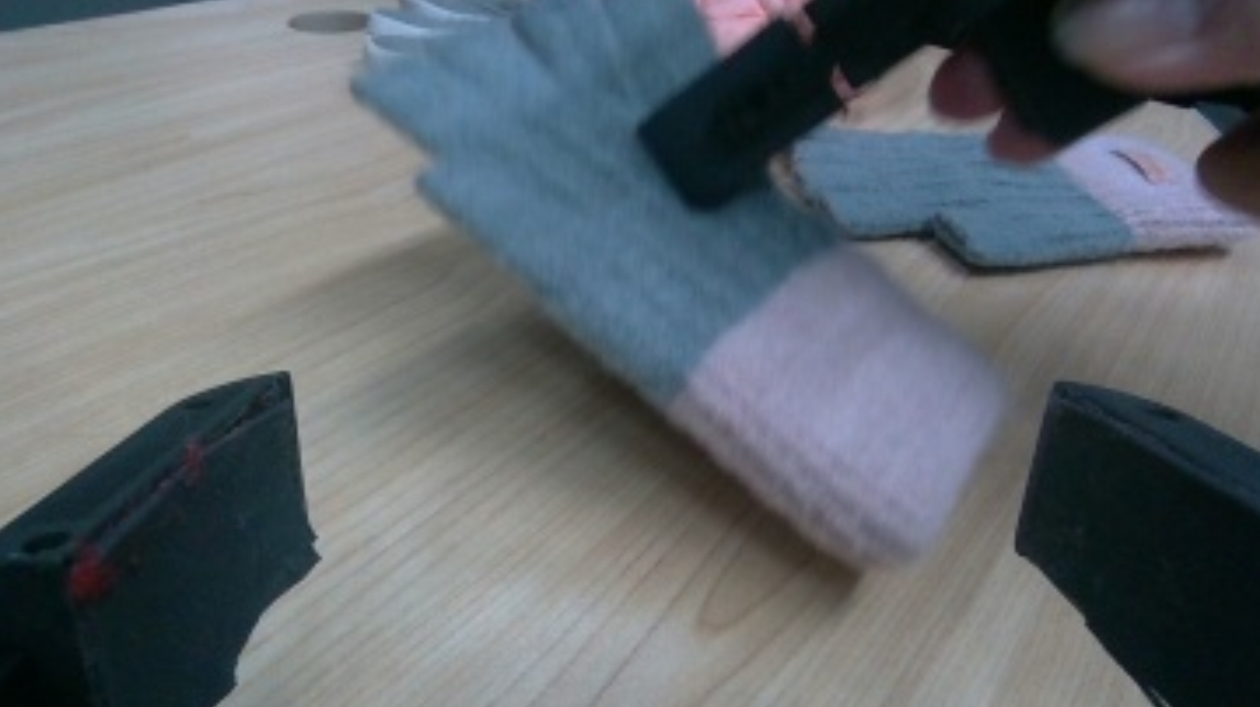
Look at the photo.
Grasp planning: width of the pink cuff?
Looks like 5.5 centimetres.
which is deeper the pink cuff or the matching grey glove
The matching grey glove sits farther back.
